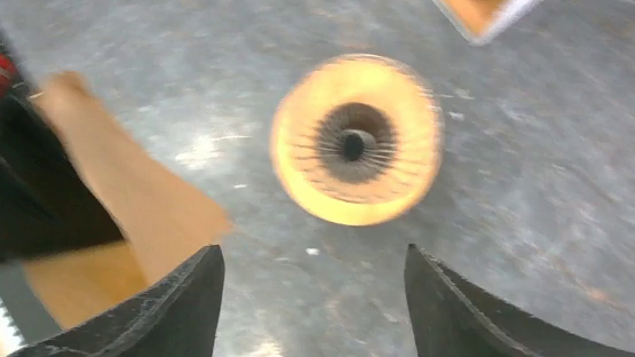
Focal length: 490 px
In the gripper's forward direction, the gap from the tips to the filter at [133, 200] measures five centimetres.
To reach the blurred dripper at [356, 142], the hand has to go right.
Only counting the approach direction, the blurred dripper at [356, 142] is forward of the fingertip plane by eighteen centimetres.
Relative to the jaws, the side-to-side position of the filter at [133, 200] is seven centimetres left.
